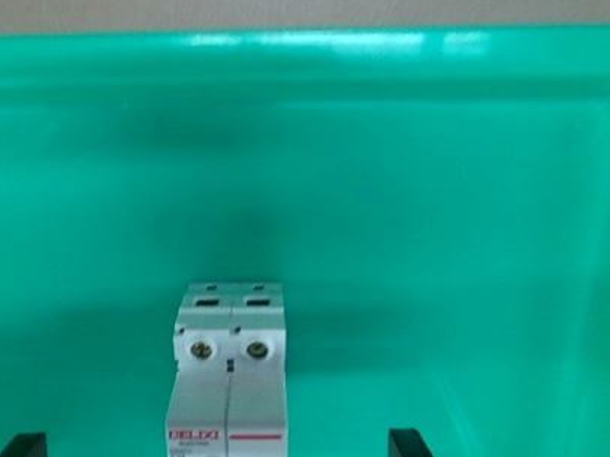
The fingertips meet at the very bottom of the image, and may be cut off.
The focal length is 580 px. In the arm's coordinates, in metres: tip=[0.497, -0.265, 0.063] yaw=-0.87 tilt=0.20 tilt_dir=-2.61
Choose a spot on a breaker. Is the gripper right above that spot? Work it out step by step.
Breaker: pixel (230, 430)
Spot straight below the gripper: (218, 441)
Gap right in the image ≈ 0.004 m
Gap up in the image ≈ 0.003 m
Image right, in the arm's axes = (cos(yaw), sin(yaw)) = (cos(-0.87), sin(-0.87)) = (0.645, -0.764)
Image up, in the arm's axes = (-sin(yaw), cos(yaw)) = (0.764, 0.645)
Move = gap right × image right + gap up × image up = 0.004 × (0.645, -0.764) + 0.003 × (0.764, 0.645) = (0.005, -0.001) m
Target = tip + move = (0.497, -0.265) + (0.005, -0.001) = (0.502, -0.266) m
Length of the move = √(0.005² + (-0.001)²) = 0.005 m
Lined up (within 0.02 m)? 0.005 < 0.02, so yes
